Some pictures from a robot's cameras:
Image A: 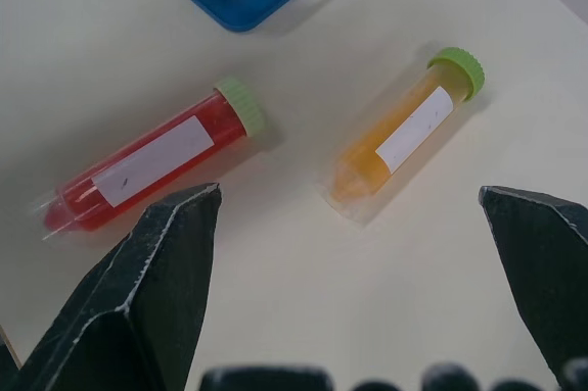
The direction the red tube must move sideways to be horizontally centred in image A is right.
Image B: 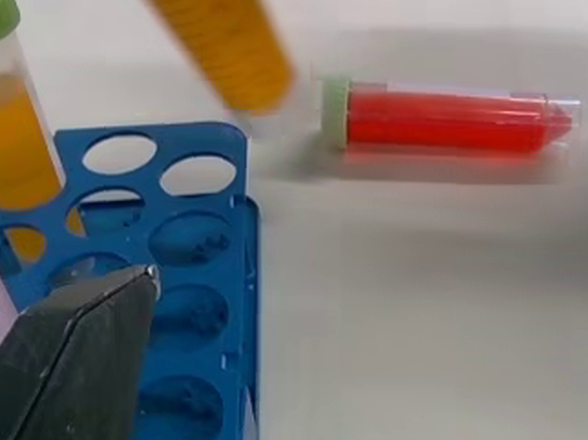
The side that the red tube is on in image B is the right.
